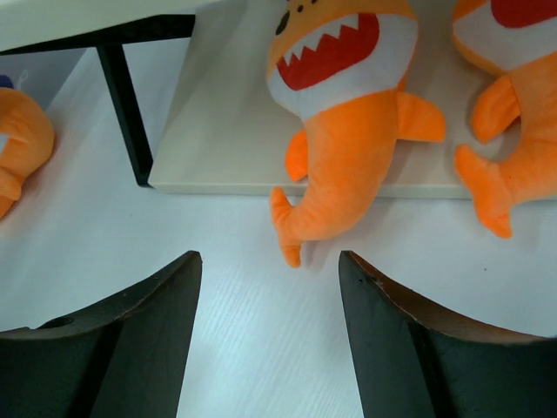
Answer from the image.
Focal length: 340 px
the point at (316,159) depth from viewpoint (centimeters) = 25.1
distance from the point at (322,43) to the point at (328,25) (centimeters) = 1.1
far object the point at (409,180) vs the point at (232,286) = point at (232,286)
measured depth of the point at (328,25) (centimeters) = 22.7
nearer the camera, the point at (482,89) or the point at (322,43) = point at (322,43)
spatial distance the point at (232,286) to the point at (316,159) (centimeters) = 14.8
